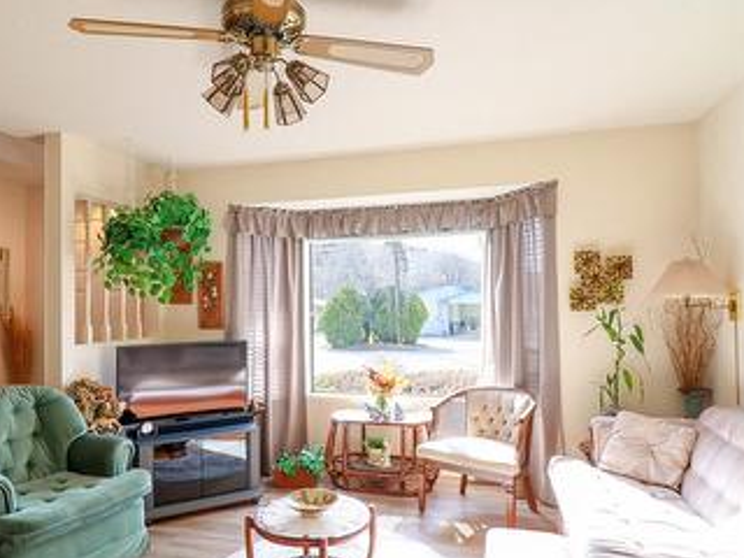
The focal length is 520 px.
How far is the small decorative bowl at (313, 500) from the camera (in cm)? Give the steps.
Endpoints: (291, 506), (338, 495)
Actual size: about 22.1 cm
Apparent size = sqrt((338 - 291)^2 + (506 - 495)^2) = 48 px
Depth = focal length * actual size / apparent size = 520 * 22.1 / 48 = 239.4 cm
